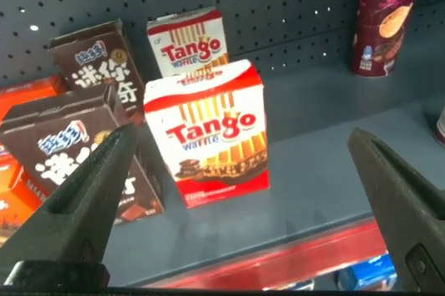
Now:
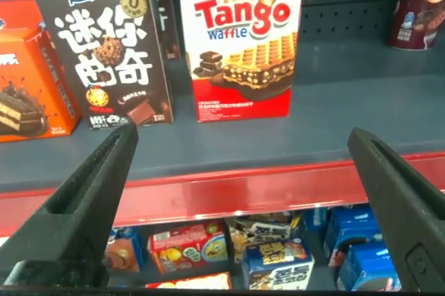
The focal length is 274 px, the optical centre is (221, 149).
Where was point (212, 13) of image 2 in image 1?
[183, 133]
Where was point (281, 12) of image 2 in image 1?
[247, 120]
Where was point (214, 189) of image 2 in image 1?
[214, 285]
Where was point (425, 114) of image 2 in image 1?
hidden
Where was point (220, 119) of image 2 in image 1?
[207, 202]
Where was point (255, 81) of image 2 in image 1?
[234, 171]
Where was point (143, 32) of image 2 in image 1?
hidden
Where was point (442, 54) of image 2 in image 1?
[402, 77]
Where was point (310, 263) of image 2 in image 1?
[310, 285]
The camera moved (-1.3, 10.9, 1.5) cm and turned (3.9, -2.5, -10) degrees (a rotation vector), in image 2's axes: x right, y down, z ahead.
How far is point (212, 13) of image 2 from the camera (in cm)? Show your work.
Same point in image 1: (183, 133)
Lens distortion: small
With the camera's turn undone = (183, 133) rotated by (-3.9, 2.5, 10) degrees = (197, 146)
Disparity in y = 146 − 13 = 133 px
Pixels from centre = 146 − 149 = -3 px
Depth = (focal length × move down − pixels from centre × move ahead) ÷ disparity = (274 × 10.9 − (-3) × 1.5) ÷ 133 = (2986.6 − (-4.5)) ÷ 133 = 2991.1 ÷ 133 = 22.5 cm
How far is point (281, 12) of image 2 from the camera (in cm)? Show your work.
Same point in image 1: (247, 120)
Lens distortion: small
With the camera's turn undone = (247, 120) rotated by (-3.9, 2.5, 10) degrees = (262, 145)
Disparity in y = 145 − 12 = 133 px
Pixels from centre = 145 − 149 = -4 px
Depth = (focal length × move down − pixels from centre × move ahead) ÷ disparity = (274 × 10.9 − (-4) × 1.5) ÷ 133 = (2986.6 − (-6)) ÷ 133 = 2992.6 ÷ 133 = 22.5 cm
